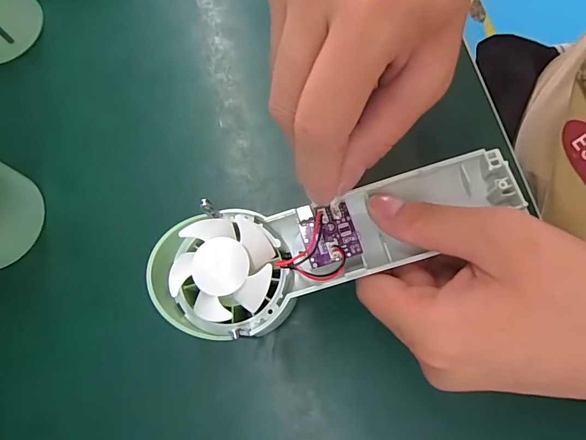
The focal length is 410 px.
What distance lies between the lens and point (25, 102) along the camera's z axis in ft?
0.895

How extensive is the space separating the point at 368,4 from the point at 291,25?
30mm

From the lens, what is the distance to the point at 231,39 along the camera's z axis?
0.273m

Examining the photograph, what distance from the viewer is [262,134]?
25.3 cm

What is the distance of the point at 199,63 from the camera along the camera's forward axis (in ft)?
0.883

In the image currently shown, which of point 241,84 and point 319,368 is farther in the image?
point 241,84

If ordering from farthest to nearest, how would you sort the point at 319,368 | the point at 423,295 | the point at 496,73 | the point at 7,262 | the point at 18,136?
1. the point at 496,73
2. the point at 18,136
3. the point at 7,262
4. the point at 319,368
5. the point at 423,295

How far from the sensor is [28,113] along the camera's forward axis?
0.271 m

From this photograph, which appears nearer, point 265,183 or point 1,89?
point 265,183

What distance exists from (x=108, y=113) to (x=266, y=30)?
0.384 ft

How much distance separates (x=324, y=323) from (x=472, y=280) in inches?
3.29

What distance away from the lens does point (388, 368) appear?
0.216 metres

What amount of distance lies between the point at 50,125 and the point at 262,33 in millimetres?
151

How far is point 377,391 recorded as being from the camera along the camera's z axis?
0.211m

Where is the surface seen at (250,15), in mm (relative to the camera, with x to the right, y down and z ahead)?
(-29, -138, 278)

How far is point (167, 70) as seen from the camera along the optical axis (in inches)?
10.66

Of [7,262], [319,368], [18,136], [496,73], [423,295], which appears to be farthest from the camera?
[496,73]

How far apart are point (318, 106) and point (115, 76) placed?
19.4 cm

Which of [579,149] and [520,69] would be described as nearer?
[579,149]

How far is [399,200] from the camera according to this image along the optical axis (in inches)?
7.71

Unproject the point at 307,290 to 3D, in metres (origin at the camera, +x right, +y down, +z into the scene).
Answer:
(0.007, 0.033, 0.191)

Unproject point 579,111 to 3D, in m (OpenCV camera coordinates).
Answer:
(0.157, -0.060, 0.227)

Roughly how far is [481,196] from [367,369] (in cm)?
10.5
